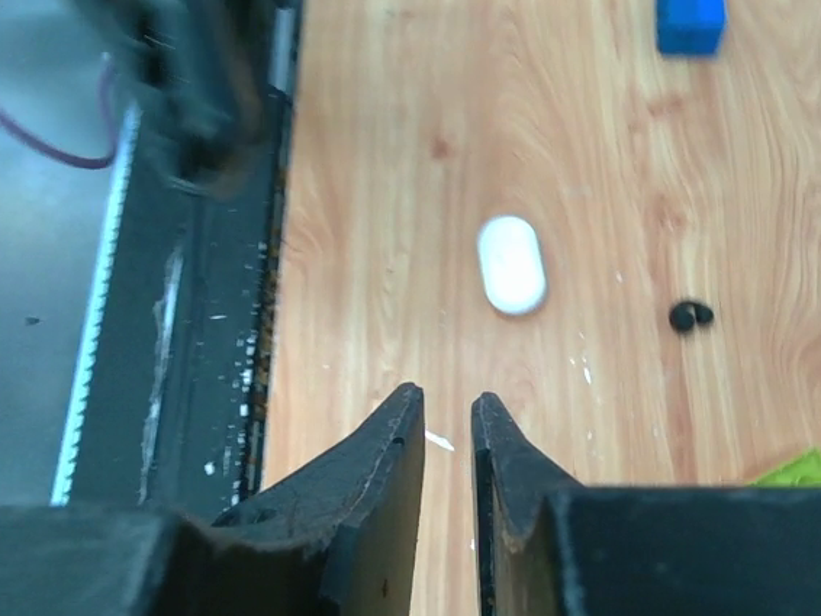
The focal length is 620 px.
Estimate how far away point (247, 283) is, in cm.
44.4
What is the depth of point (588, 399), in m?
0.393
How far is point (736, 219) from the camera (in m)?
0.418
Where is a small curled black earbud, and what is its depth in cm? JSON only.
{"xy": [692, 312], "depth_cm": 39.7}
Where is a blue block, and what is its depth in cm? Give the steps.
Pixel: (683, 12)
Edges: (657, 19), (725, 19)
Size in the image = 725 - 657 = 68 px
Real size ~ 4.6 cm
Depth = focal length * real size / size in the image = 620 * 4.6 / 68 = 41.9 cm
